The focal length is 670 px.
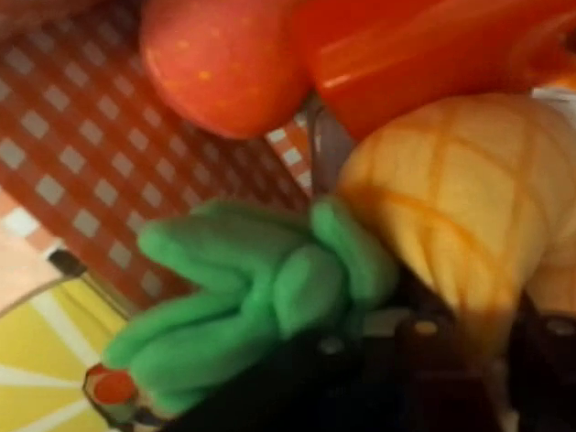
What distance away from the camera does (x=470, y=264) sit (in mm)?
130

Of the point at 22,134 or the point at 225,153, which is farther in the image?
the point at 225,153

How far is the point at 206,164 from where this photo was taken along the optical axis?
0.192 metres

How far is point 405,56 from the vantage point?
154mm

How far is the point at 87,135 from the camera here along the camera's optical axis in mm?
156

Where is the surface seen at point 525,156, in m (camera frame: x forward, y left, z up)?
(0.138, -0.050, 0.013)

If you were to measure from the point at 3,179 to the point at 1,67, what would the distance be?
0.027 m

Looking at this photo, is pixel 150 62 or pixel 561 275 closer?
pixel 561 275

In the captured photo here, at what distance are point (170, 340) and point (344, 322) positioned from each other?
0.034 m

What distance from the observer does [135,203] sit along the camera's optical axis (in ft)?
0.526

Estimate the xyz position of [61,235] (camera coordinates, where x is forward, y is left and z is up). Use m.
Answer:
(0.138, 0.046, -0.004)

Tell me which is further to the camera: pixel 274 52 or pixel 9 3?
pixel 274 52

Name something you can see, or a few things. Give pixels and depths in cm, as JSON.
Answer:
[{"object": "red ball", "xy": [230, 37], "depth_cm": 16.3}, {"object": "orange-yellow stuffed pineapple", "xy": [485, 187], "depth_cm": 13.4}]

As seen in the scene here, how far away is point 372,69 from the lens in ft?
0.511

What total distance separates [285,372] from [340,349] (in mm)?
11

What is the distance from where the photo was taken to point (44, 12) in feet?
0.487

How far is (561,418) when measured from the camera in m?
0.104

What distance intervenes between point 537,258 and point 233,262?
0.203 ft
